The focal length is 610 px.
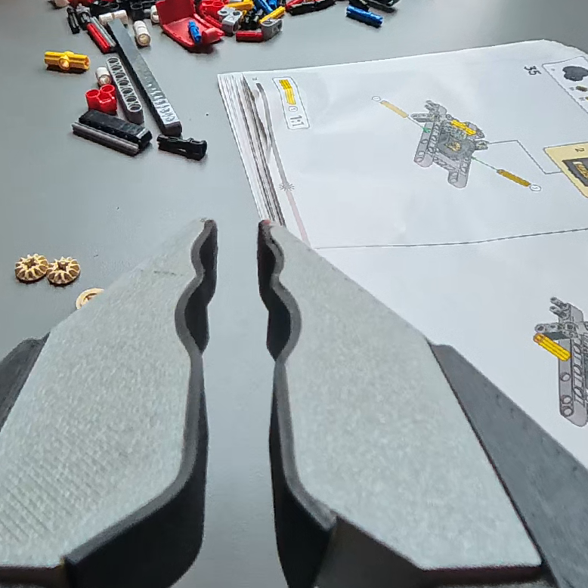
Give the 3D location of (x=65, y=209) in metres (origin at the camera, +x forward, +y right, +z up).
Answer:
(0.255, -0.100, 0.037)

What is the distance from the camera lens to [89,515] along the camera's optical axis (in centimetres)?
6.7

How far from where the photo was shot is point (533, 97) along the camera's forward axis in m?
0.323

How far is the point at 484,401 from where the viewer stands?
3.48 inches

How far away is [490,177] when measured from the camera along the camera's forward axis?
27.5cm

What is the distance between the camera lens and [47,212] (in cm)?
25.4

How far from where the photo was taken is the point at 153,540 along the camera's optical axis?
68 millimetres

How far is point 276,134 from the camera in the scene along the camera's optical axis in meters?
0.281

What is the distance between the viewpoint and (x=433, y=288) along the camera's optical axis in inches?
8.94

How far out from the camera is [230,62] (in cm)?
33.8
